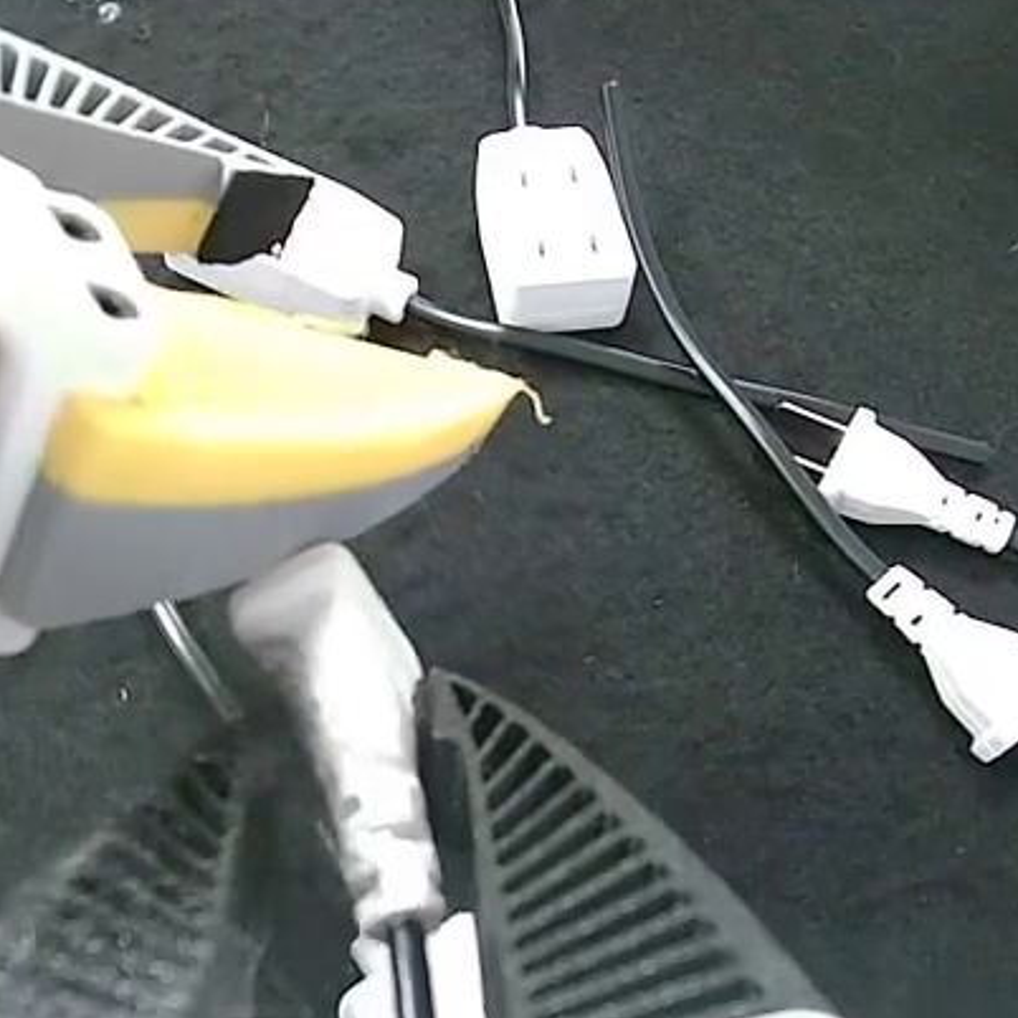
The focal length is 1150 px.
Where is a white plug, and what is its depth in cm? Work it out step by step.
Pixel: (879, 479)
Endpoints: (861, 520), (915, 446)
Apparent size = sqrt((915 - 861)^2 + (520 - 446)^2) = 92 px
Actual size: about 1.9 cm
Depth = focal length * actual size / apparent size = 1150 * 1.9 / 92 = 23.8 cm
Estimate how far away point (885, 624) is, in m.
0.229
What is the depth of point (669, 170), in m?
0.293
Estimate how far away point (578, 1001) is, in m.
0.084
